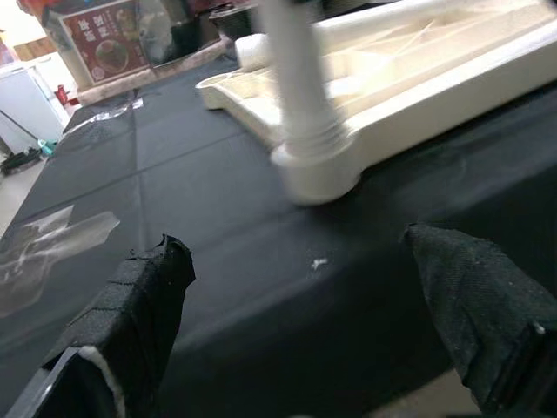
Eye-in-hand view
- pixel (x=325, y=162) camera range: 0.22 meters
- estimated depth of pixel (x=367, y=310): 0.19 meters
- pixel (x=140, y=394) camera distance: 0.07 meters
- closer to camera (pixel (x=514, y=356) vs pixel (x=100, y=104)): pixel (x=514, y=356)
